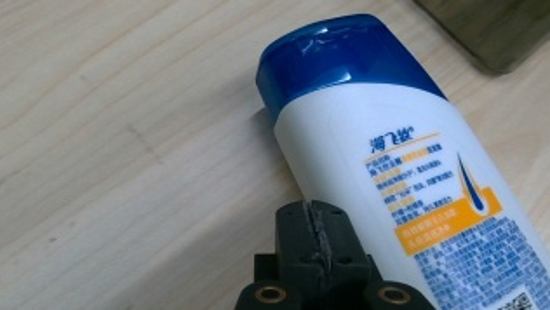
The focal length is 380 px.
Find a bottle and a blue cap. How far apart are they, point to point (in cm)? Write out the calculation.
Bottle: pixel (387, 157), depth ≈ 10.8 cm
Blue cap: pixel (343, 51), depth ≈ 11.6 cm
Gap in the image plane ≈ 3.6 cm
Depth gap = 11.6 - 10.8 = 0.8 cm
Total distance = sqrt(gap in the image plane^2 + depth gap^2) = sqrt(3.6^2 + 0.8^2) = 3.7 cm
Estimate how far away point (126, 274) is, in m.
0.117
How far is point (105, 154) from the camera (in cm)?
12.6
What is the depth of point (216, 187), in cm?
12.8
